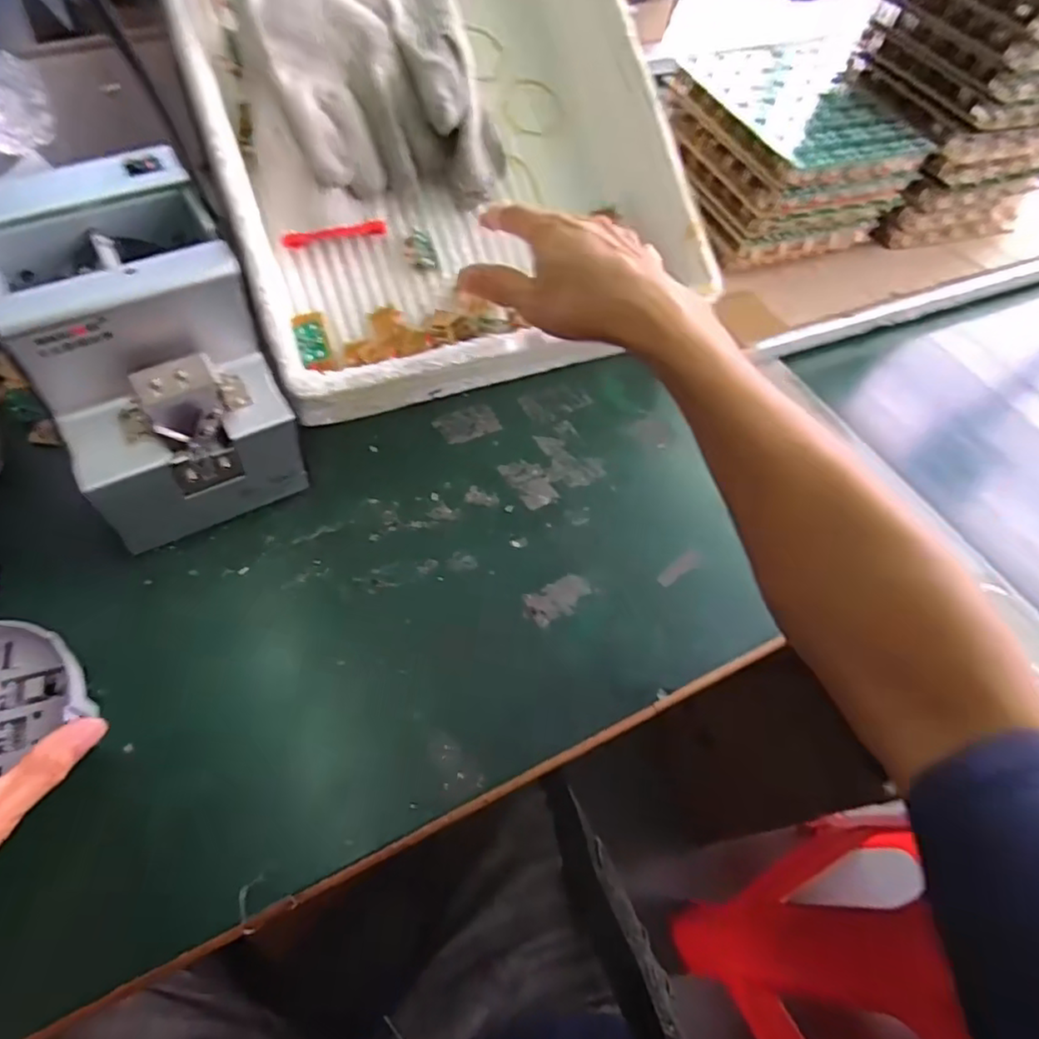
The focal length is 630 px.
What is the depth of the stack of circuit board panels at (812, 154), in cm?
56.1
